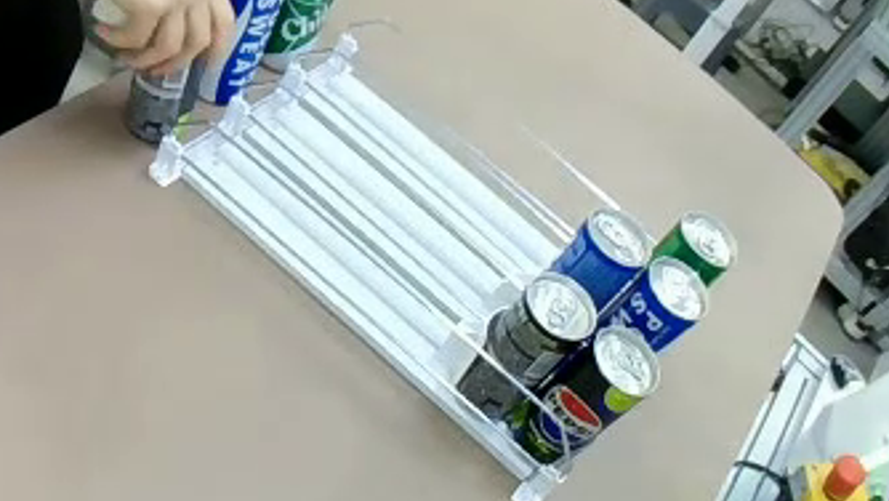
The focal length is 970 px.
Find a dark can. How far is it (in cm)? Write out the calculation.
Location: (546, 323)
Edge pixels: (496, 315), (552, 372)
Apparent span = sqrt((552 - 496)**2 + (372 - 315)**2) = 80 px
True span ~ 5.3 cm
Depth = focal length * true span / apparent span = 970 * 5.3 / 80 = 64.3 cm
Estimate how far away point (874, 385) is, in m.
0.996
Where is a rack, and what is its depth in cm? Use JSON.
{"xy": [405, 230], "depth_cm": 76.7}
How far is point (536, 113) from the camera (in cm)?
92.4
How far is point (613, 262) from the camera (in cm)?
63.3
